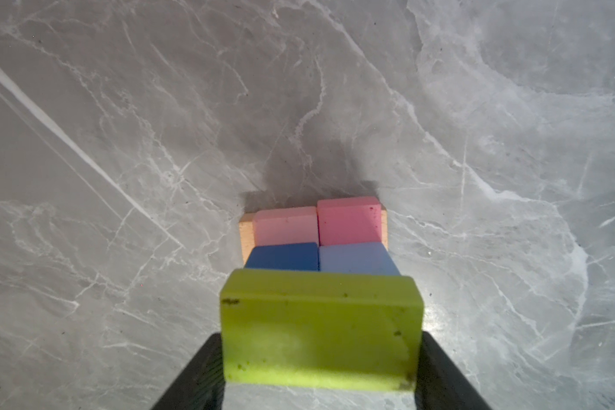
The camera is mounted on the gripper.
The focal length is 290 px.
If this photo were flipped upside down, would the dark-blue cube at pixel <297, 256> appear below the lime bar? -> yes
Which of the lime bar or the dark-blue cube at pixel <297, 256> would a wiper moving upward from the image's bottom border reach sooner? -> the lime bar
